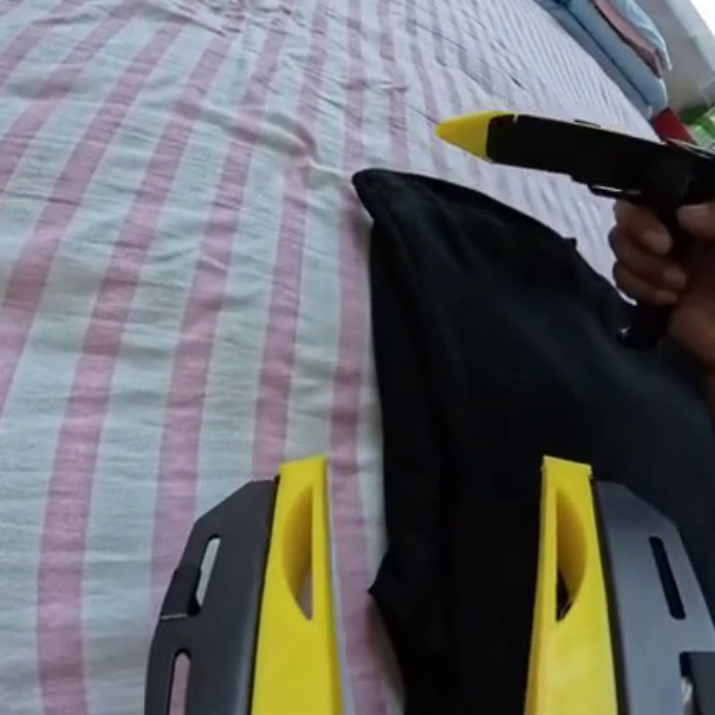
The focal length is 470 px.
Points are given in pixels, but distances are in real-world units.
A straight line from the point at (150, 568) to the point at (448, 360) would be 19.9cm long.
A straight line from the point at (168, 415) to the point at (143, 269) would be 8.1cm long.
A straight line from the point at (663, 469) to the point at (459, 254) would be 32.1cm long.
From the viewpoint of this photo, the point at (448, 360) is 28.5cm away.
